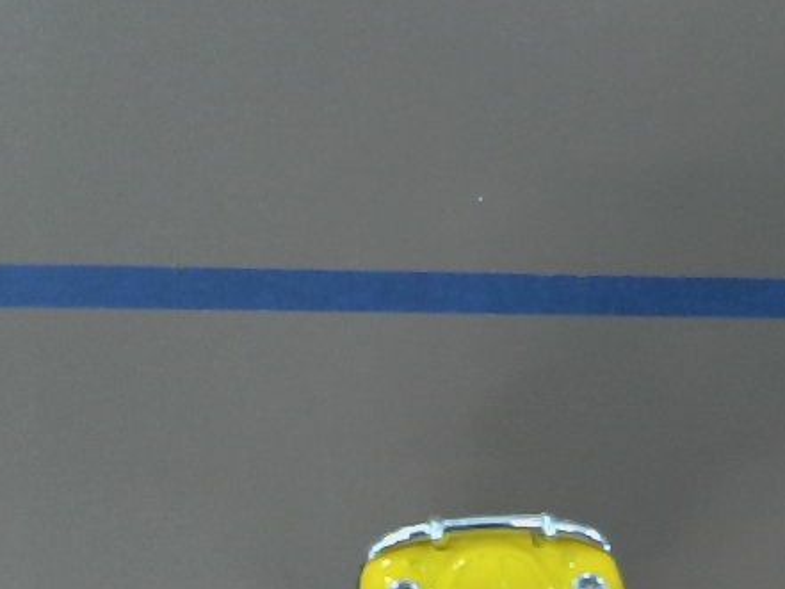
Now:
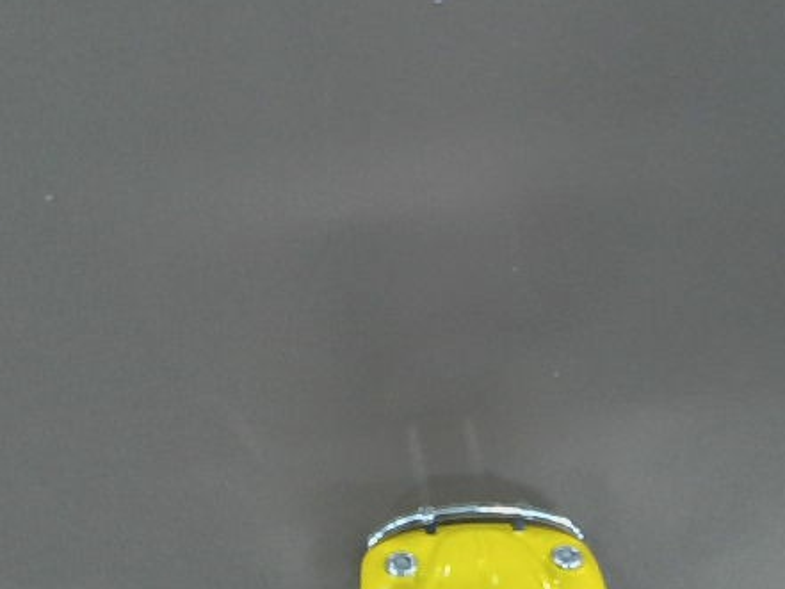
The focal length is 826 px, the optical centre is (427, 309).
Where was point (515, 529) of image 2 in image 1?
moved
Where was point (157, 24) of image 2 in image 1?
[240, 526]
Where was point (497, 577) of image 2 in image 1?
moved
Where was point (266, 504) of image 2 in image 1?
out of view
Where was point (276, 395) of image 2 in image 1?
out of view
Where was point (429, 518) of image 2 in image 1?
moved
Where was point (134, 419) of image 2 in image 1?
out of view
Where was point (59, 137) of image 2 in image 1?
out of view
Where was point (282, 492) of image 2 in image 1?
out of view
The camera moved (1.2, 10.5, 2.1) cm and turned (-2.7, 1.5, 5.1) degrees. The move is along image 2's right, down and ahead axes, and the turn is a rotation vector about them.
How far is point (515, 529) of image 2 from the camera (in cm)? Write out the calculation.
Match in image 1: it moved, so can't triangulate
Depth ≈ 15.2 cm
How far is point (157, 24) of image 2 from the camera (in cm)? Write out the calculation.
Match in image 1: (240, 526)
Lens distortion: small
With the camera's turn undone = (240, 526) rotated by (2.7, -1.5, -5.1) degrees = (238, 503)
Disparity in y = 503 - 24 = 479 px
Pixels from centre = 503 - 309 = 194 px
Depth = (focal length × move down - pixels from centre × move ahead) / disparity = (826 × 10.5 - 194 × 2.1) / 479 = (8673 - 407.4) / 479 = 8265.6 / 479 = 17.3 cm
